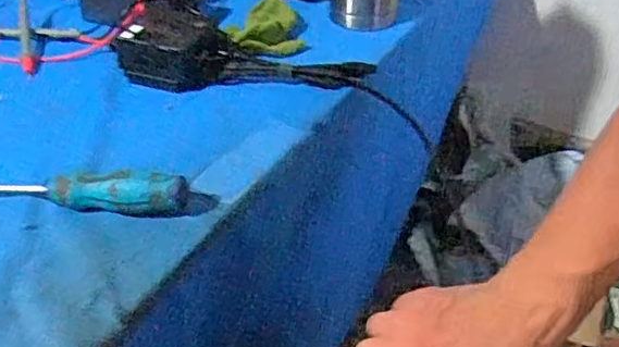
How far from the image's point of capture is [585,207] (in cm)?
38.1

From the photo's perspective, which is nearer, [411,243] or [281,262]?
[281,262]

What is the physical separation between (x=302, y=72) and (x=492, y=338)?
0.308 m

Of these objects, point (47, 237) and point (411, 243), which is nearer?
point (47, 237)

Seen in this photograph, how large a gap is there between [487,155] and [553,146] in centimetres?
12.6

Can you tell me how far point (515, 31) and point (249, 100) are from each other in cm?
54.7

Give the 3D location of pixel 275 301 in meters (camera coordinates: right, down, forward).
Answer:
(-0.037, 0.139, 0.668)

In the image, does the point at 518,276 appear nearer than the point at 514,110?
Yes

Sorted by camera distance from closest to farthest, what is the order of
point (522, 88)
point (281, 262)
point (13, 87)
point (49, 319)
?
point (49, 319), point (13, 87), point (281, 262), point (522, 88)

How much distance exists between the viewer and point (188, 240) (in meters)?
0.444

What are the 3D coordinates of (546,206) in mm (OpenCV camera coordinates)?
(401, 55, 1061)

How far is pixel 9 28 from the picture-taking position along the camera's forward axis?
674mm

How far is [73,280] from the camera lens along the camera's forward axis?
41.0 cm

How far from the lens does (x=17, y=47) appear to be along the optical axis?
2.129 ft

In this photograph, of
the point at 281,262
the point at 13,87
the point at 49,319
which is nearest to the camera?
the point at 49,319

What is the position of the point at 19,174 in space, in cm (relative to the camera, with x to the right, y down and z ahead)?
(-23.6, 0.1, 49.8)

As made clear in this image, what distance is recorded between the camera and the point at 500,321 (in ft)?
1.314

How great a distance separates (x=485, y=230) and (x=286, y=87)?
0.608 meters

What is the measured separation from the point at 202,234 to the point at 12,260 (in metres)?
0.131

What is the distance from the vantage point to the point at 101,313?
15.32 inches

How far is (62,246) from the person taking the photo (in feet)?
1.418

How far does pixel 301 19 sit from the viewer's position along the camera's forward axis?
70.2cm

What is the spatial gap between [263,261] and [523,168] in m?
0.590
